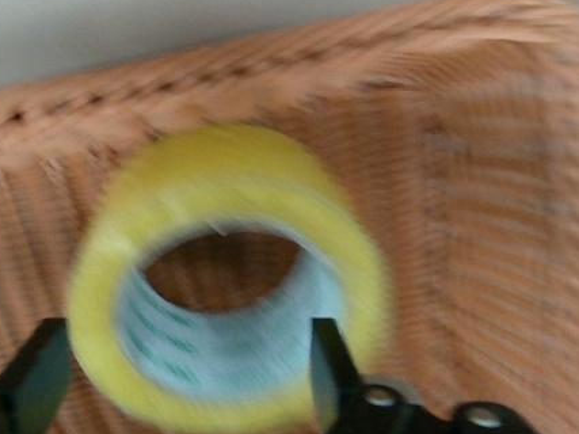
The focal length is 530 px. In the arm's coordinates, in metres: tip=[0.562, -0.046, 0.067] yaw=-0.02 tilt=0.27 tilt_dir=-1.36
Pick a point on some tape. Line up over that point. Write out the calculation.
Tape: pixel (225, 277)
Spot straight below the gripper: (188, 226)
Error right in the picture ~ 0.017 m
Error up in the picture ~ -0.028 m
Picture right, in the arm's axes = (cos(yaw), sin(yaw)) = (cos(-0.02), sin(-0.02)) = (1.000, -0.020)
Picture up, in the arm's axes = (-sin(yaw), cos(yaw)) = (0.020, 1.000)
Move = error right * picture right + error up * picture up = 0.017 * (1.000, -0.020) + (-0.028) * (0.020, 1.000) = (0.016, -0.028) m
Target = tip + move = (0.562, -0.046) + (0.016, -0.028) = (0.578, -0.074) m
Distance to move = sqrt(0.016**2 + (-0.028)**2) = 0.032 m
Lined up already (within 0.02 m)? 0.032 >= 0.02, so no
